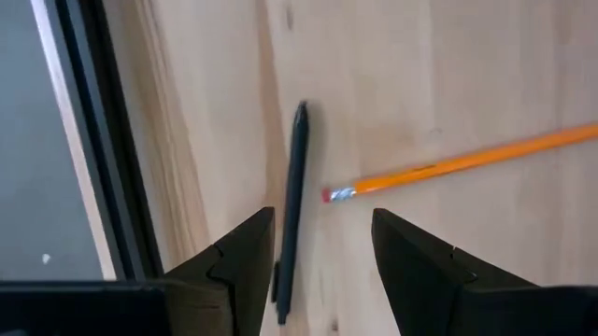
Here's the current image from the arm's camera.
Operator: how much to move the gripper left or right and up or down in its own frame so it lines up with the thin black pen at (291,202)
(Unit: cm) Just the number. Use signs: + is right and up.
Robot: -1.6, -2.6
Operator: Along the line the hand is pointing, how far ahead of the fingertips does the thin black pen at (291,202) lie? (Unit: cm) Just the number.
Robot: 7.1
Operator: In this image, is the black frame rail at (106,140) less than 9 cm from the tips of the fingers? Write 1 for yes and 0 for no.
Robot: 0
